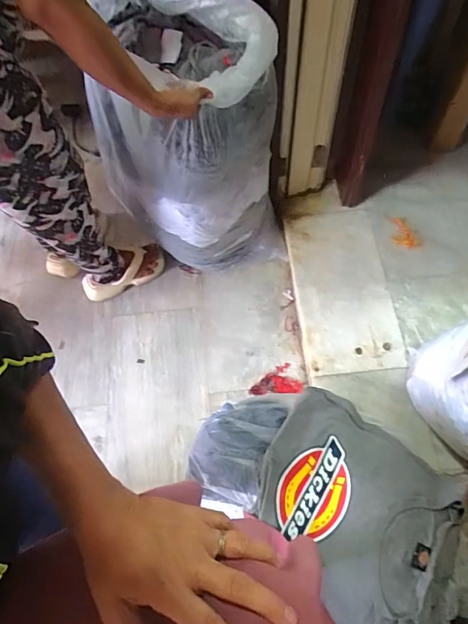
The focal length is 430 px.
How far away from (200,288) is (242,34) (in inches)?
28.15

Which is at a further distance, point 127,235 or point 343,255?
point 127,235

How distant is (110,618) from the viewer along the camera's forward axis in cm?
32.3

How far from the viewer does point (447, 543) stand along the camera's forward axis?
0.76 metres

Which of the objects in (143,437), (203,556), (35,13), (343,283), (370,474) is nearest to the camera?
(203,556)

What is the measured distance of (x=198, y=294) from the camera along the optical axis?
1.42 meters

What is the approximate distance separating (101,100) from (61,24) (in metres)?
0.42

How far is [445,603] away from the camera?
2.506ft

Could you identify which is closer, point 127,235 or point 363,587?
point 363,587

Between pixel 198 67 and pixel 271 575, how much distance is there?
1.07 metres

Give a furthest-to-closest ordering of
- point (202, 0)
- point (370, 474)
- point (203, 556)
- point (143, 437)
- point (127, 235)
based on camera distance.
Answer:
1. point (127, 235)
2. point (143, 437)
3. point (202, 0)
4. point (370, 474)
5. point (203, 556)

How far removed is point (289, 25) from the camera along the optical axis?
1164mm

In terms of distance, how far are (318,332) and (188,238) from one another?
1.572ft

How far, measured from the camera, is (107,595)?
0.33 m

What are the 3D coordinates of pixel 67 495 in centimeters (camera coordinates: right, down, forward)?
(-14.0, 15.5, 36.7)

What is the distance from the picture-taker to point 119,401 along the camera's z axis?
1.30 m

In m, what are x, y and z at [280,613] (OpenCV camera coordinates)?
(0.036, 0.227, 0.318)

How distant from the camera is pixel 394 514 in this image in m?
0.76

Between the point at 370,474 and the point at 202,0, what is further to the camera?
the point at 202,0

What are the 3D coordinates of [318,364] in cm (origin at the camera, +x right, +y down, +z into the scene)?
(24.9, 15.7, 126.2)

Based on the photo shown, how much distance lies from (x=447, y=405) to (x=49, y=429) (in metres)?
0.93

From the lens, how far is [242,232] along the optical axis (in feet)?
4.43

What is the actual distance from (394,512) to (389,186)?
1.21 meters
